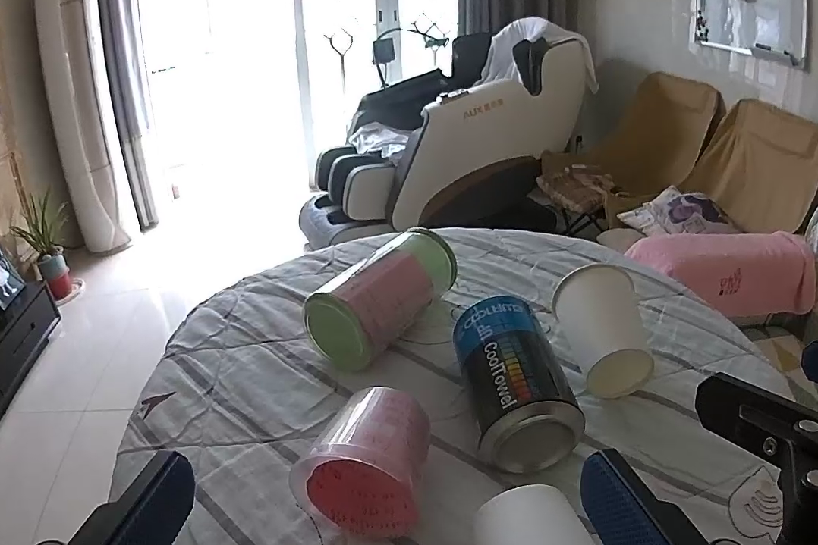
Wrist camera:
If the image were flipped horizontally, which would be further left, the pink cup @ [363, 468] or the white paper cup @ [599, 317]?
the white paper cup
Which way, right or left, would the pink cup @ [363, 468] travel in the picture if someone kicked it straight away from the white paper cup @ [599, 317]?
left
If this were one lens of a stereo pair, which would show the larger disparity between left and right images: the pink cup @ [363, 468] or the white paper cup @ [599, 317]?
the pink cup
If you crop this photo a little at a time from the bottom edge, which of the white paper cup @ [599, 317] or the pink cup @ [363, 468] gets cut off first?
the pink cup
